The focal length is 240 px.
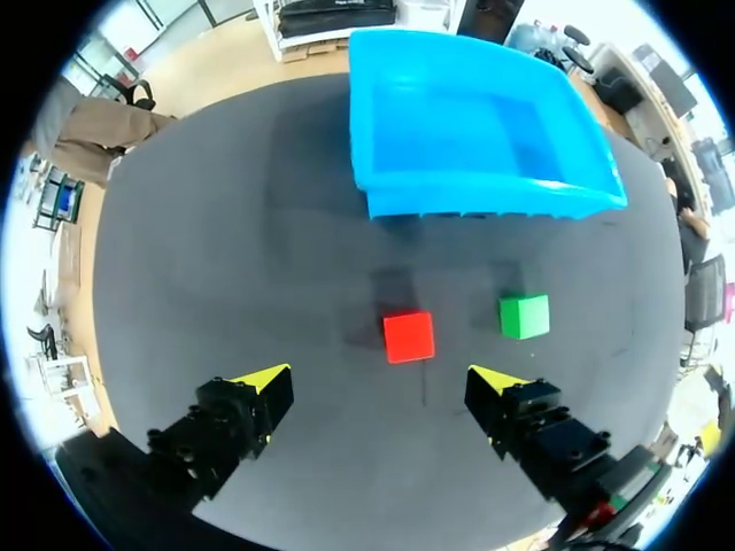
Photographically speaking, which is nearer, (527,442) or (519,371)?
(527,442)

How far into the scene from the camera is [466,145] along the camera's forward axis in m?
0.181

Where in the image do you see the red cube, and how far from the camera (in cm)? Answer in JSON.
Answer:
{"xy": [409, 336], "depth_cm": 14.6}

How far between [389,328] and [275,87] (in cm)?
28.2

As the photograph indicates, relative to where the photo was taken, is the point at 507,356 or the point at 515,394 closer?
the point at 515,394

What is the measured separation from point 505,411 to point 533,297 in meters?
0.117

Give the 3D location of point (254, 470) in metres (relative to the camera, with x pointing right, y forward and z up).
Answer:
(-0.121, 0.157, -0.184)

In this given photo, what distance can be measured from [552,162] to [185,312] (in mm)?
393

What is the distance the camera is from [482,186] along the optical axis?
4.52 inches

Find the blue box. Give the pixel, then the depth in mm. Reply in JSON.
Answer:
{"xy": [481, 196], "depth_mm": 136}

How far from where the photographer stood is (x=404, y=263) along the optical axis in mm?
176

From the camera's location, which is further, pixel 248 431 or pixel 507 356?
pixel 507 356

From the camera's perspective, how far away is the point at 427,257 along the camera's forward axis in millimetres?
177

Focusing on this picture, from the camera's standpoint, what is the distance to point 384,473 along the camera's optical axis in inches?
6.46

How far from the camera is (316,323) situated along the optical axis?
0.566 feet

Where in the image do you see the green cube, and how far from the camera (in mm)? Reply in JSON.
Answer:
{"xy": [524, 316], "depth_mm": 147}

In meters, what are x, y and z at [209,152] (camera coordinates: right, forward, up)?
(-0.179, 0.183, 0.137)

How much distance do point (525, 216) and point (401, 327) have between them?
0.149 meters

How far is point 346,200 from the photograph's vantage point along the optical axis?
0.180 m

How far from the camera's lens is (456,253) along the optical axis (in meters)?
0.177
